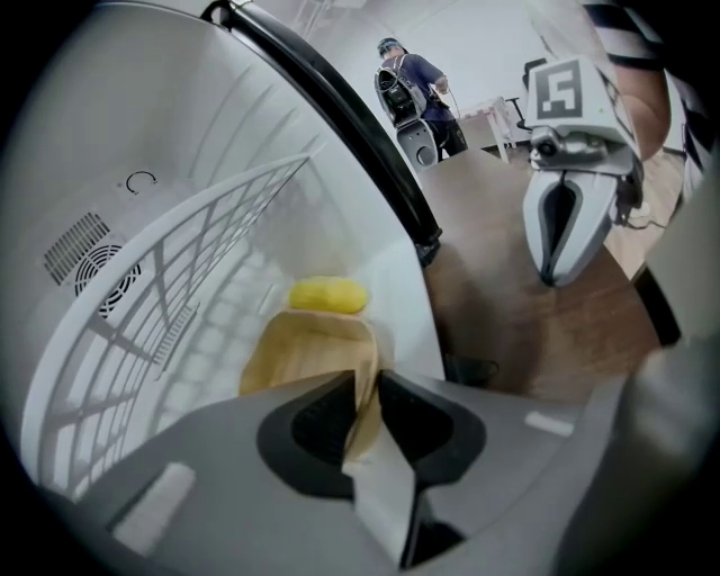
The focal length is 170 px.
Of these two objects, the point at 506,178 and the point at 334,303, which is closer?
the point at 334,303

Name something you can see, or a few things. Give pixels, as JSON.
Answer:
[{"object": "container", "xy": [309, 348]}]

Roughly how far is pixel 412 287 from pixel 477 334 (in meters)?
0.090

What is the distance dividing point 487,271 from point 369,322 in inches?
6.56

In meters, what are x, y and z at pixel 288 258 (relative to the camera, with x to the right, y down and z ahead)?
(-0.125, -0.049, 0.272)

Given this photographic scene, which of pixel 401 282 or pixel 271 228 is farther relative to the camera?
pixel 271 228

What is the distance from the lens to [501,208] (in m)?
0.231

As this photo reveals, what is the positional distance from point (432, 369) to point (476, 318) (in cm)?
9.1

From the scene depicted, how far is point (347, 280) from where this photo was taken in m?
0.220

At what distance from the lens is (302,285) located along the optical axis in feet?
0.824

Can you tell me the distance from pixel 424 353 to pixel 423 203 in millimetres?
204

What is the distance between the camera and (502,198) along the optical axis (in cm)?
24.0

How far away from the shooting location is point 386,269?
23.0 centimetres

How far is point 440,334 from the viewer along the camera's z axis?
186mm

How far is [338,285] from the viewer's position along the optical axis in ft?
0.686

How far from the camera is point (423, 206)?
22.7cm

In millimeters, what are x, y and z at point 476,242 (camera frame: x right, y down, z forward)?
(175, -69, 229)

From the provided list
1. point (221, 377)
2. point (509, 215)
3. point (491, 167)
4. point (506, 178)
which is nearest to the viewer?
point (221, 377)
